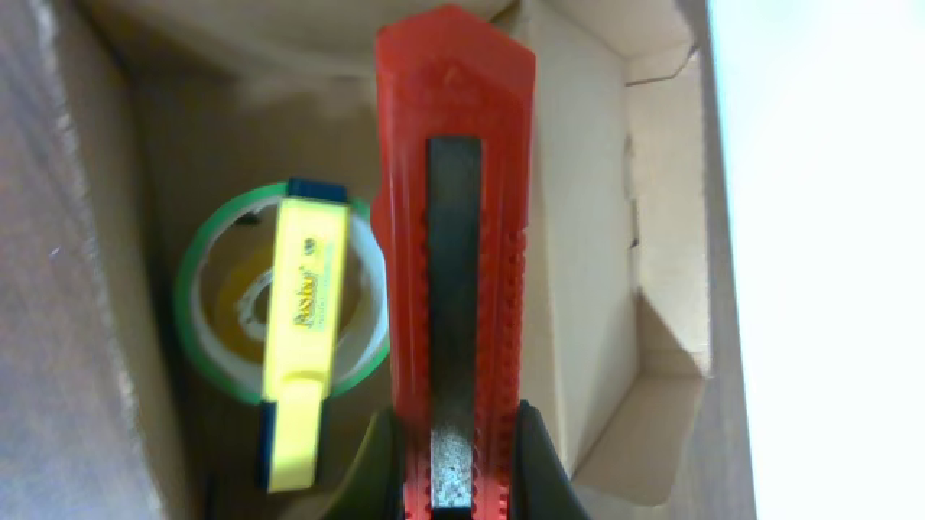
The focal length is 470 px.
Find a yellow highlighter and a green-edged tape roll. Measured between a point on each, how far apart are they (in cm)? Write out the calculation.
Yellow highlighter: pixel (312, 224), depth ≈ 17.2 cm
Green-edged tape roll: pixel (236, 374), depth ≈ 19.0 cm
Offset in the image plane ≈ 7.0 cm
Depth offset = 19.0 − 17.2 = 1.8 cm
Distance = √(offset in the image plane² + depth offset²) = √(7.0² + 1.8²) = 7.2 cm
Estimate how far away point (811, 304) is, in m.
0.356
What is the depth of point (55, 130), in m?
0.187
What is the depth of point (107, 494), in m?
0.204
